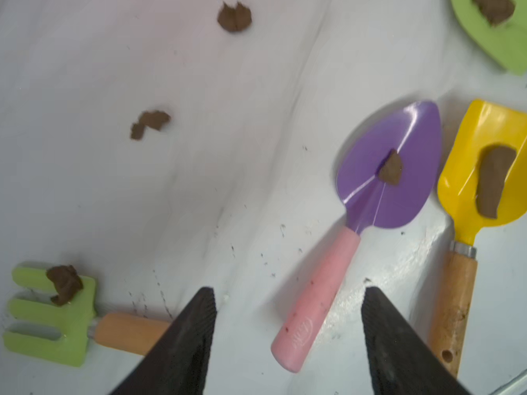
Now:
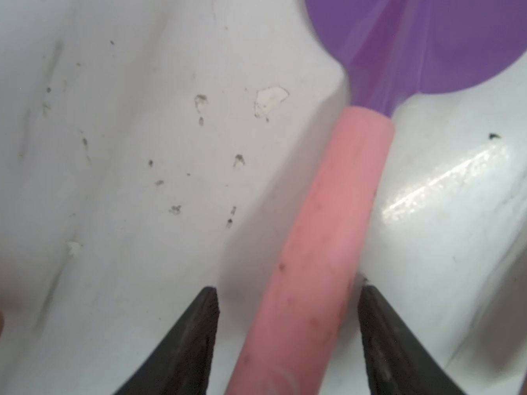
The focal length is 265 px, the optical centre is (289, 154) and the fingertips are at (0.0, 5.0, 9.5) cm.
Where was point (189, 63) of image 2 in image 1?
[277, 212]
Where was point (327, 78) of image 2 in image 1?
[338, 212]
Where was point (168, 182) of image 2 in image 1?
[269, 263]
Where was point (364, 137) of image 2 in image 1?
[348, 240]
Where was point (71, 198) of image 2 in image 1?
[225, 274]
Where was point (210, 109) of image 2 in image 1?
[286, 230]
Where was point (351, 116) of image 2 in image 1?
[344, 231]
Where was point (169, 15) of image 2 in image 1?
[269, 193]
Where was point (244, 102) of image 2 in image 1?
[300, 226]
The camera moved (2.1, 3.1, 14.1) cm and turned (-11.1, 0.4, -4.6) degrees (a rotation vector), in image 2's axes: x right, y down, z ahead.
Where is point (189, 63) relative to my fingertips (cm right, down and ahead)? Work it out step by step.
In image 1: (277, 212)
Lens distortion: small, but non-square pixels can throw off triangulation
Estimated depth ≈ 9.2 cm
Right of the camera ≈ -3.5 cm
Down from the camera ≈ -3.0 cm
From the fingertips = (right, down, depth) - fingertips = (-3.5, -3.0, 9.2) - (0.0, 5.0, 9.5) = (-3.5, -8.0, -0.3) cm
If I closed now, would that point be between the fingertips? no
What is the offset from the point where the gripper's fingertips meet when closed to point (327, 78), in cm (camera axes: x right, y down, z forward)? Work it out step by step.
In image 1: (338, 212)
Lens distortion: small, but non-square pixels can throw off triangulation
Estimated depth ≈ 8.9 cm
Right of the camera = (x - centre x) × depth / focal length = (327 - 289) × 8.9 / 265 = 1.3 cm
Down from the camera = (y - centre y) × depth / focal length = (78 - 154) × 8.9 / 265 = -2.6 cm
From the fingertips = (right, down, depth) - fingertips = (1.3, -2.6, 8.9) - (0.0, 5.0, 9.5) = (1.3, -7.6, -0.6) cm
If I closed now, would that point be between the fingertips? no
